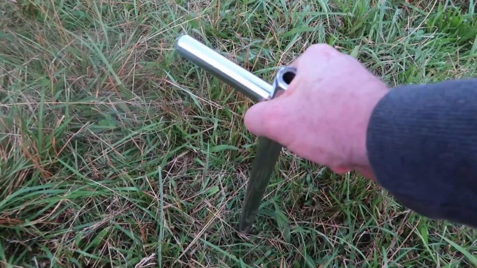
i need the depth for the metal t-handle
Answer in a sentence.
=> The metal t-handle sits about 558 millimetres away.
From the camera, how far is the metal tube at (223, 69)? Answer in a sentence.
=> It's about 564 millimetres away.
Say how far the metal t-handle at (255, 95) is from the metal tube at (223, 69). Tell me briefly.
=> About 40 millimetres apart.
